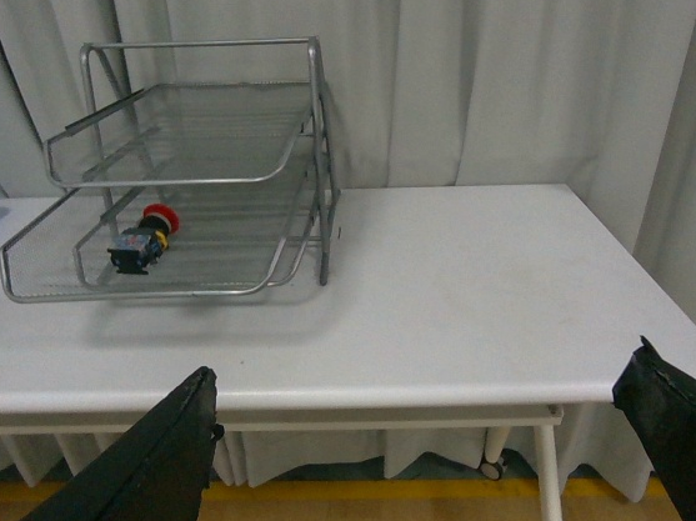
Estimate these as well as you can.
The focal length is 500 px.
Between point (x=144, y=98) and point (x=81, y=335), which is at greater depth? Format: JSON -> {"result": "point (x=144, y=98)"}
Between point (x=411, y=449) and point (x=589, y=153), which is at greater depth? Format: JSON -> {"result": "point (x=411, y=449)"}
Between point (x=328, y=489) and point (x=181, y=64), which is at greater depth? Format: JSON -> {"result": "point (x=328, y=489)"}
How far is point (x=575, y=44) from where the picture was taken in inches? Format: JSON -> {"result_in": 26.3}
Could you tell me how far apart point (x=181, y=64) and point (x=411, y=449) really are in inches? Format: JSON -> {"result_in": 32.3}
